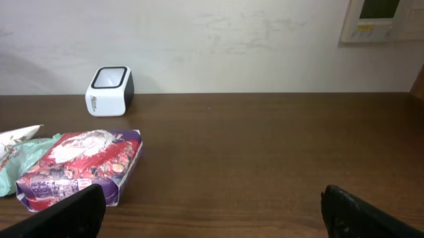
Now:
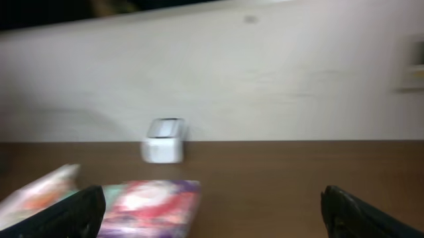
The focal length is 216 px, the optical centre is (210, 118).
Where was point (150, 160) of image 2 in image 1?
[96, 113]
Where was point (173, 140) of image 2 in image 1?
[119, 91]
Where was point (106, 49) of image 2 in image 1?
out of view
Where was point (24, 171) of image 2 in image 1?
out of view
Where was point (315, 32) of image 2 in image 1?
out of view
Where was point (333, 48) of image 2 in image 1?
out of view
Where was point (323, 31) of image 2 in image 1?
out of view
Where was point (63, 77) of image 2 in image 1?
out of view
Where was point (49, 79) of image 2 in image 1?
out of view
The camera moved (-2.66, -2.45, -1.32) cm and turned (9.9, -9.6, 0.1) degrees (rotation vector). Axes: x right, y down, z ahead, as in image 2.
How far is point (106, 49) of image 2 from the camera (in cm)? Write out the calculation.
In image 1: out of view, so can't triangulate
Depth by eye ≈ 48.5 cm
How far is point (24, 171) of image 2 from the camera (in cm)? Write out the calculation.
In image 1: out of view, so can't triangulate
Depth by eye ≈ 48.5 cm
